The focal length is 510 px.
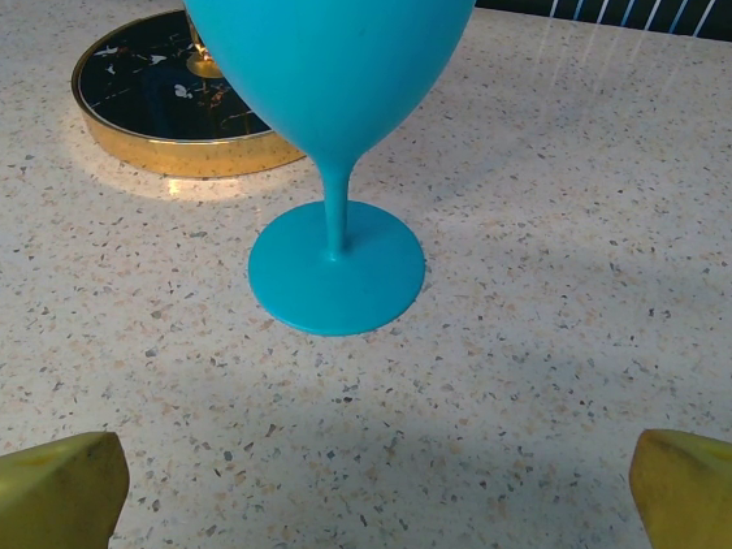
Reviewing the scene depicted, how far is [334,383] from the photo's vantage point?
18.2 centimetres

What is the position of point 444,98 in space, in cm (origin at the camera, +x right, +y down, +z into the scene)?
(4.7, -10.7, 30.7)

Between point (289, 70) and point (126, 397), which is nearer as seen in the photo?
point (289, 70)

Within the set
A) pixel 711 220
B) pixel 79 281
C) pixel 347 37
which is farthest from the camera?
pixel 711 220

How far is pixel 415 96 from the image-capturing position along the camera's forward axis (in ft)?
0.431

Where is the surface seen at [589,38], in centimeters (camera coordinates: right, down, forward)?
(16.4, -17.3, 36.8)

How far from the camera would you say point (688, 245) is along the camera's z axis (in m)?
0.234

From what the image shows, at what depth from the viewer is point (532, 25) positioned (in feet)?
1.236

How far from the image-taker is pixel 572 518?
156 mm

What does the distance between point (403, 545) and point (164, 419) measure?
0.087 m

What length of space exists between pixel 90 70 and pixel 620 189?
0.946ft

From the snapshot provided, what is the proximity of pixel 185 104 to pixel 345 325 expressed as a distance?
14.7 centimetres

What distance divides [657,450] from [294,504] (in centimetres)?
10.7

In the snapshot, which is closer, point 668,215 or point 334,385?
point 334,385

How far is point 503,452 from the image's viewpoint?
16.8cm

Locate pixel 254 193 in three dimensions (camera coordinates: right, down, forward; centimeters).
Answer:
(-5.4, -3.9, 24.5)

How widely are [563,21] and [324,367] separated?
345 mm

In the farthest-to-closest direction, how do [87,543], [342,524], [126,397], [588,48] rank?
[588,48] → [126,397] → [342,524] → [87,543]

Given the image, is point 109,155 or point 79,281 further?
point 109,155

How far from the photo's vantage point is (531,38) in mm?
364

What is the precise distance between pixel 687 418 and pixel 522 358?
0.196 ft

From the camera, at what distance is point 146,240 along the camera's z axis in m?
0.223

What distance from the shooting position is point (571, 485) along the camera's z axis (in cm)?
16.2
